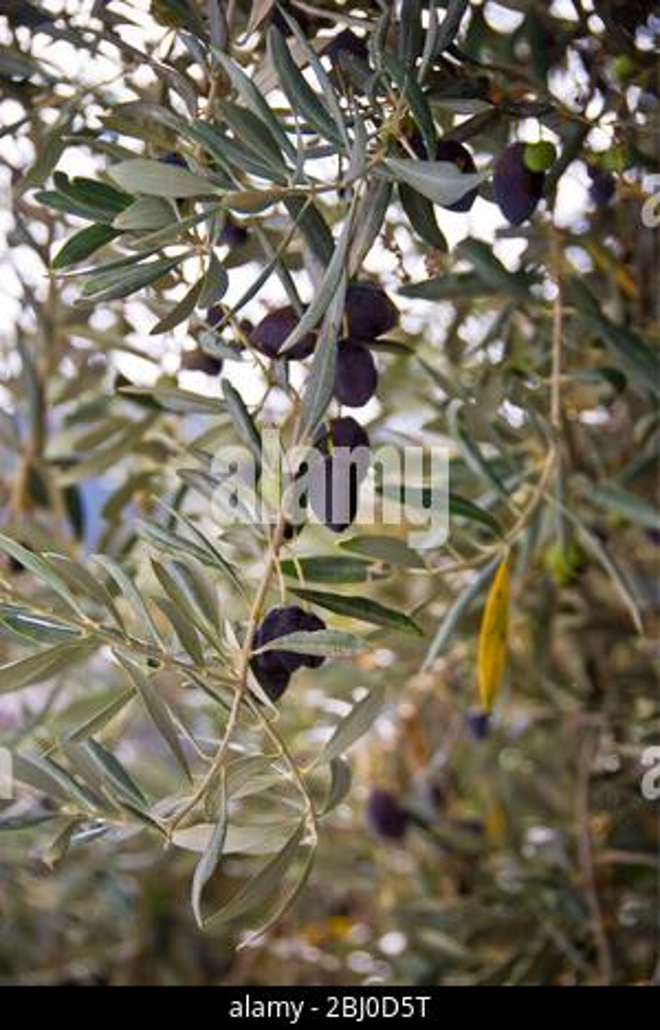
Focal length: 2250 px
* **the yellowing leaf depth estimate (centimeters):** 85.6
* **the yellowing leaf longest dimension (centimeters):** 5.8
